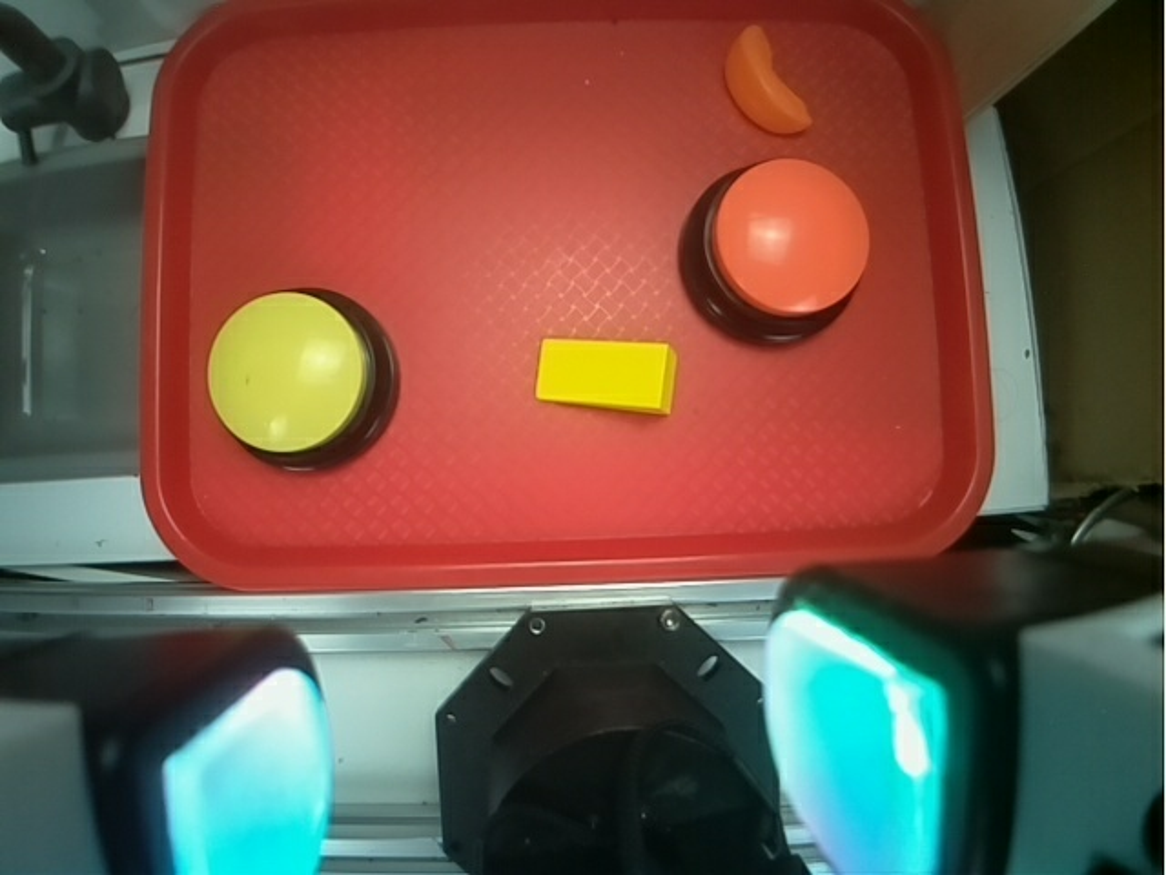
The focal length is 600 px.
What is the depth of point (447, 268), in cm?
29.4
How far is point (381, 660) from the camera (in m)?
0.285
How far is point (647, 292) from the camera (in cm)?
29.6
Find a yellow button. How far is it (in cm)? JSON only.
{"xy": [288, 360], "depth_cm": 25.5}
